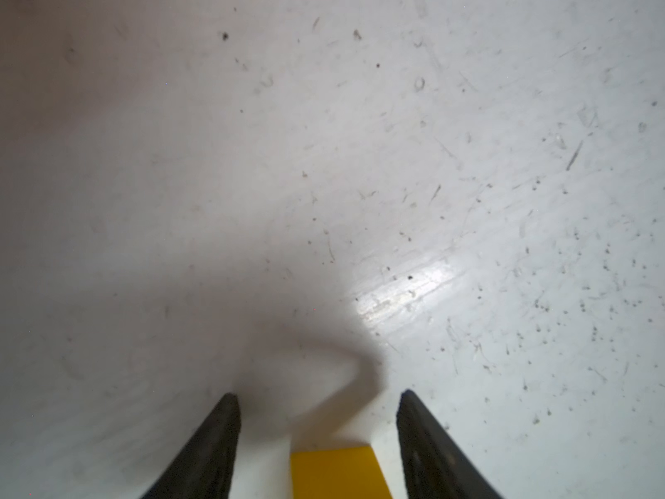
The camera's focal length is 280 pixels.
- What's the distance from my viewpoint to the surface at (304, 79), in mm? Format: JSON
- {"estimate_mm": 83}
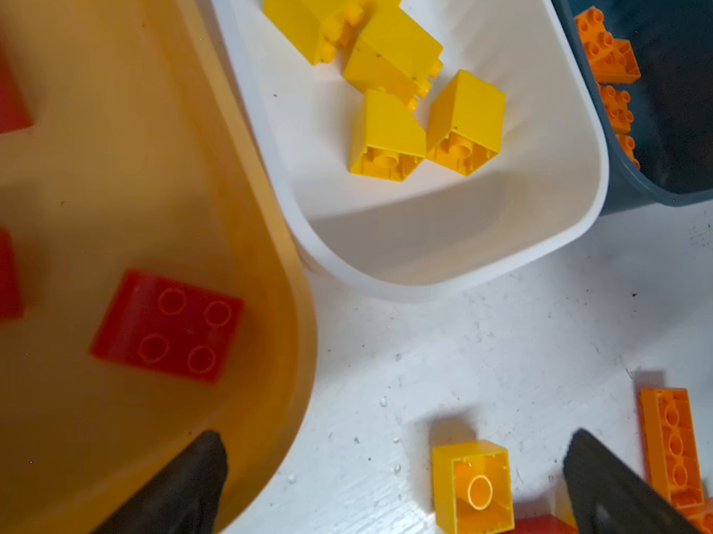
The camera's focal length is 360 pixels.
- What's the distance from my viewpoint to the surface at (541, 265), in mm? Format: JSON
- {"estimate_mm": 219}
